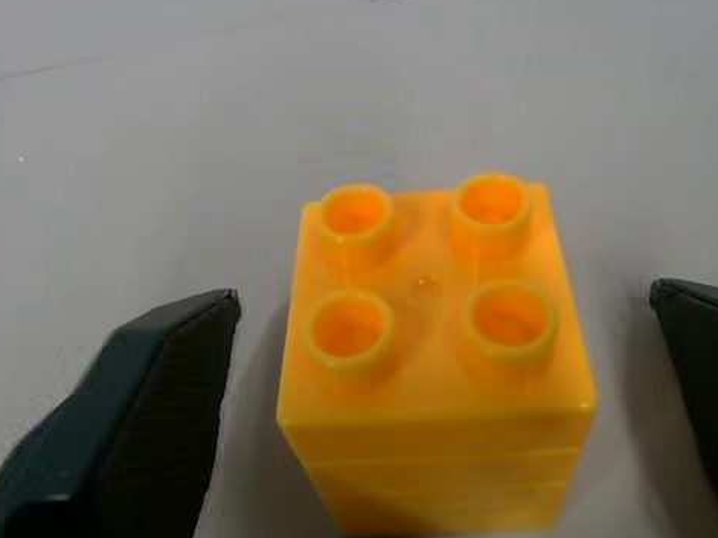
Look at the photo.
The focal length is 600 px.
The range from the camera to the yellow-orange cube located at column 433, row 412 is 6.4 centimeters.
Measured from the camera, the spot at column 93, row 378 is 6.7 centimeters away.
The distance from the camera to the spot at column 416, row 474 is 7.2 centimeters.
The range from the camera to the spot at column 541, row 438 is 6.6 centimeters.
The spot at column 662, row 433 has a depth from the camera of 8.8 centimeters.
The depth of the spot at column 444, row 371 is 6.4 centimeters.
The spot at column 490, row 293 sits 6.7 centimeters from the camera.
